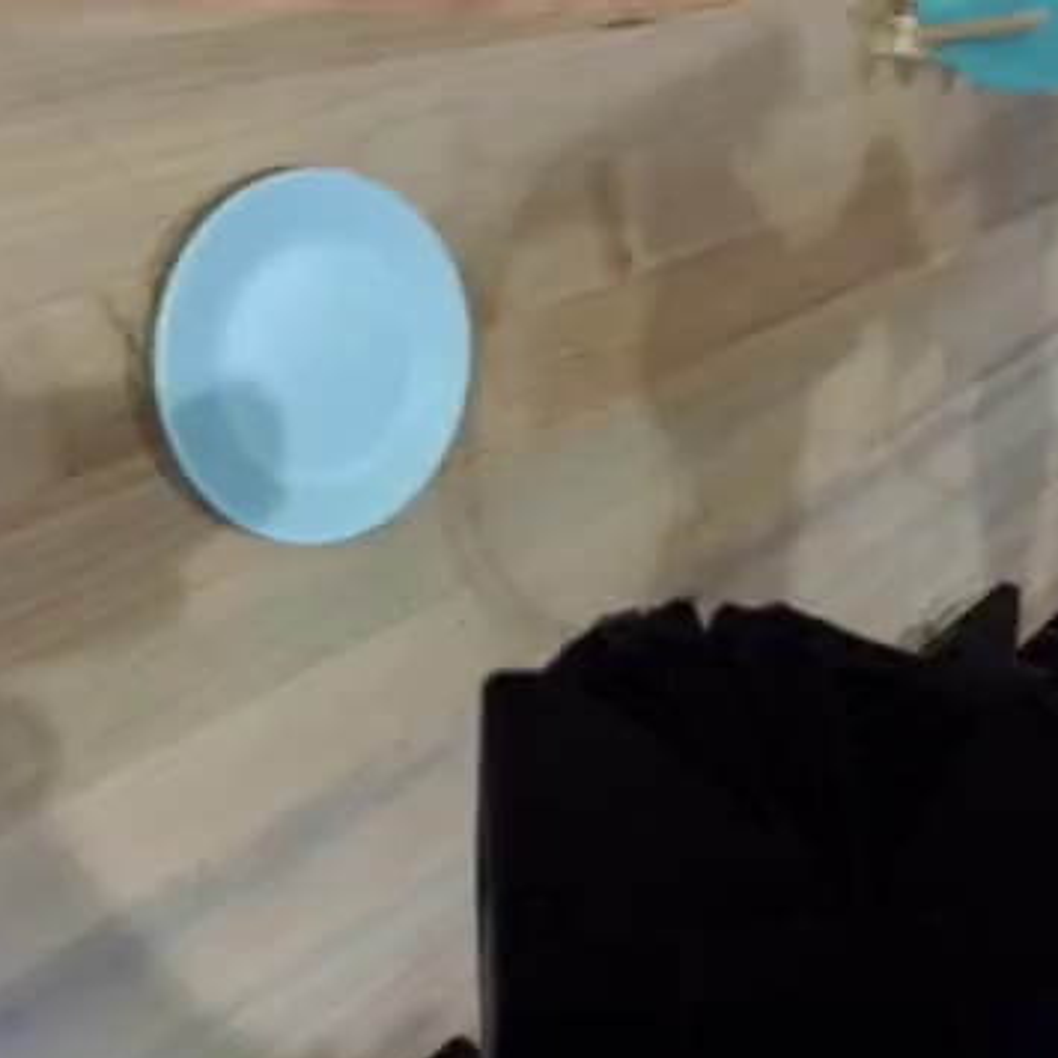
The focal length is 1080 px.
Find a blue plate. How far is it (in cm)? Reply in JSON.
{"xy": [317, 323], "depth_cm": 33.5}
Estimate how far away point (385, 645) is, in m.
0.387
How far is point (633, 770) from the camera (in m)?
0.147
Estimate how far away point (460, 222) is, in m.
0.368
